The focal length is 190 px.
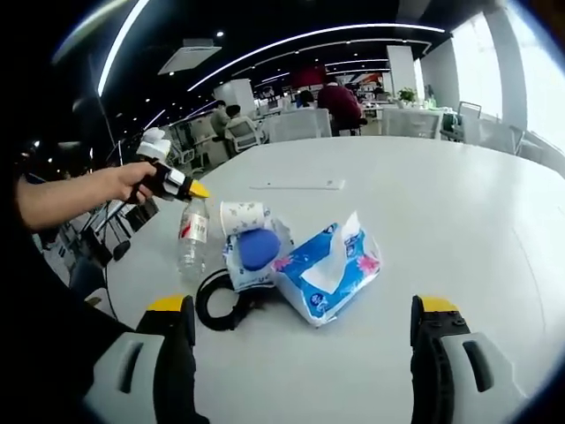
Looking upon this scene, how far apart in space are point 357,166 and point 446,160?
15.13 inches

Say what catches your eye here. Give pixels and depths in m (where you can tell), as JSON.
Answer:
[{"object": "coiled black cable", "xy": [214, 303]}, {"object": "paper roll", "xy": [241, 215], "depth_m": 0.350}, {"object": "power strip", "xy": [297, 185], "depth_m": 0.556}, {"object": "tabletop", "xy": [441, 212], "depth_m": 0.325}, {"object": "water bottle", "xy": [193, 238]}]

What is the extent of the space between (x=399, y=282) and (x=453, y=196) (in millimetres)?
317

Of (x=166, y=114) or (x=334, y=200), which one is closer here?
(x=334, y=200)

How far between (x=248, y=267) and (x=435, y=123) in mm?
1334

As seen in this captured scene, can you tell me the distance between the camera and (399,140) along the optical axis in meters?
0.783

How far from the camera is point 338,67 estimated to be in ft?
13.667

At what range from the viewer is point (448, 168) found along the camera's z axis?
48.0 cm

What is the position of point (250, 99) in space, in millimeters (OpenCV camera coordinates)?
(-1429, -3520, 4752)

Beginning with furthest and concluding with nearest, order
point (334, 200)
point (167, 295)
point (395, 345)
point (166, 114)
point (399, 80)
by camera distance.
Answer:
point (166, 114)
point (399, 80)
point (334, 200)
point (167, 295)
point (395, 345)

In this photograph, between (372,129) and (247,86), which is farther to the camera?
(247,86)

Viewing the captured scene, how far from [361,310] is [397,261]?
0.104 metres

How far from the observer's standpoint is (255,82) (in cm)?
467.8

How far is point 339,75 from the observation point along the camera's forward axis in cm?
431.1

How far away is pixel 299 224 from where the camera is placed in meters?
0.398

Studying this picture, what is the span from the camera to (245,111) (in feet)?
15.417

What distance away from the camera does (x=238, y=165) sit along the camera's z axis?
909mm

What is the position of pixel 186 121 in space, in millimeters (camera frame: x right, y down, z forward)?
(-3480, -2949, 4565)
